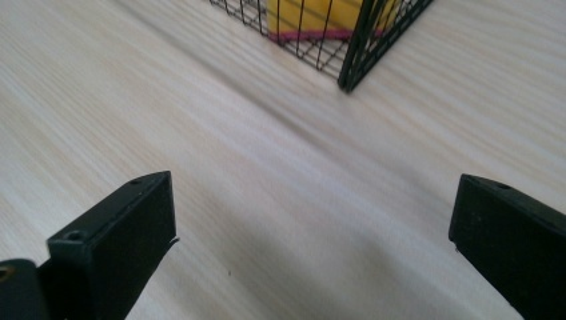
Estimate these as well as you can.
distance camera point (190, 115)
In m, please. Format: JSON Answer: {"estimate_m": 0.148}
which one is more distant point (318, 115) or point (79, 252)
Format: JSON Answer: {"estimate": "point (318, 115)"}
I want to know how far point (487, 194) is from the camera. In m, please. Format: JSON Answer: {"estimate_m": 0.074}
